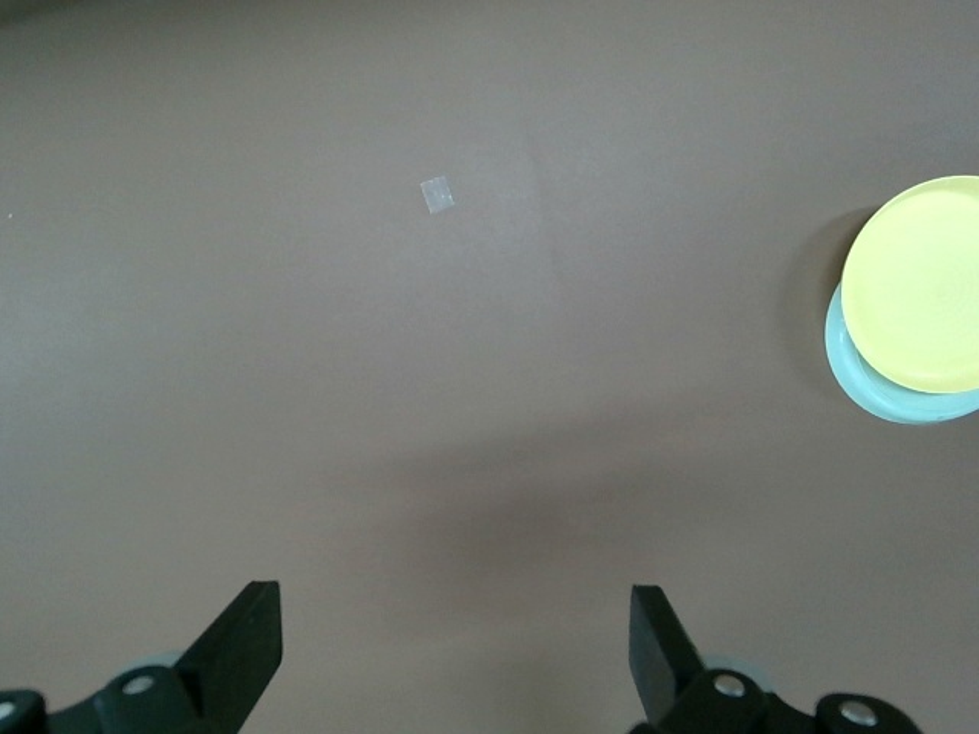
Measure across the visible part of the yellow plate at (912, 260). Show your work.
Real size ≈ 17.2 cm
Edges: (910, 190), (910, 387)
Size in the image = 387 - 190 = 197 px
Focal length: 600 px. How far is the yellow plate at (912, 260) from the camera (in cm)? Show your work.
Depth = focal length × real size / size in the image = 600 × 17.2 / 197 = 52.4 cm
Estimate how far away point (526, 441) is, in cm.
58.3
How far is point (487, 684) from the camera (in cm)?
62.5
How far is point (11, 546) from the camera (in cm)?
63.4
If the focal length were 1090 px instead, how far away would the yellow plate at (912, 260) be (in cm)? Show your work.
Depth = focal length × real size / size in the image = 1090 × 17.2 / 197 = 95.2 cm
